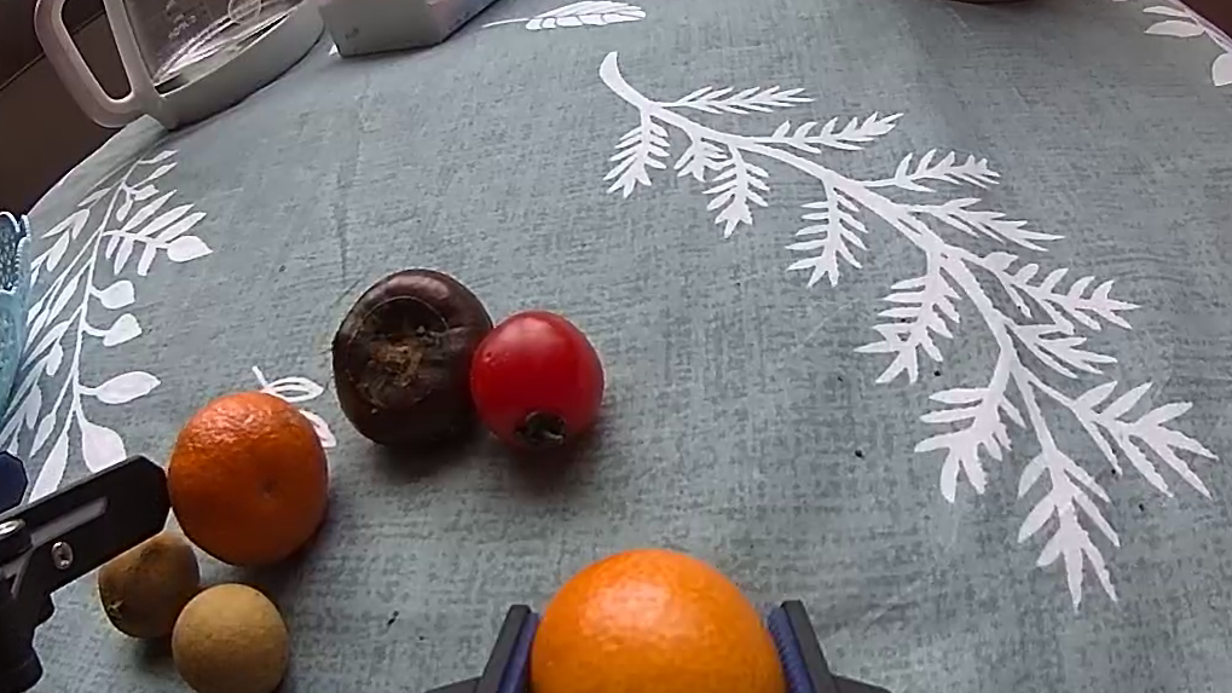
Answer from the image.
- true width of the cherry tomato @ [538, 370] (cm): 2.8
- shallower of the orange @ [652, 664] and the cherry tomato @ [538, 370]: orange
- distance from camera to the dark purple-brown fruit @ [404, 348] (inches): 6.5
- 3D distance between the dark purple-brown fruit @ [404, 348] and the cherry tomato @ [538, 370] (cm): 3.7
